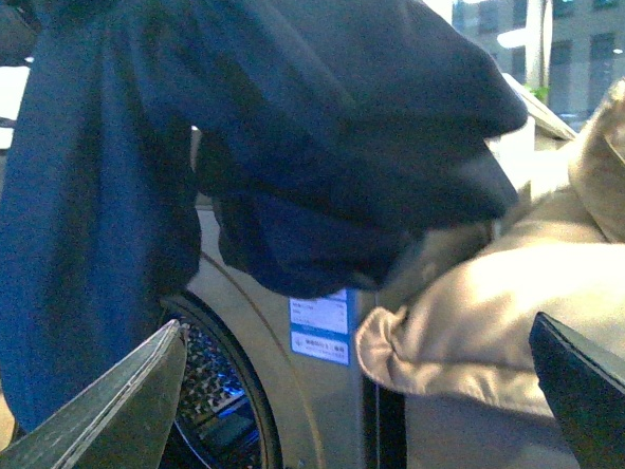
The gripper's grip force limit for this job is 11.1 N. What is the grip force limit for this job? 11.1 N
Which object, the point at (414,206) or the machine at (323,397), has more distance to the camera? machine at (323,397)
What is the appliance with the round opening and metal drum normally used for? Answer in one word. Laundry
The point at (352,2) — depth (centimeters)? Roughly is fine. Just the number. 15
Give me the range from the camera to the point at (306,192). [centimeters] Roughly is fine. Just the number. 22
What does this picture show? A gripper's view of a front-loading washing machine with its round door open, with dark blue fabric hanging close to the camera and beige fabric on the right.
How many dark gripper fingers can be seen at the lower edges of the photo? There are two dark gripper fingers.
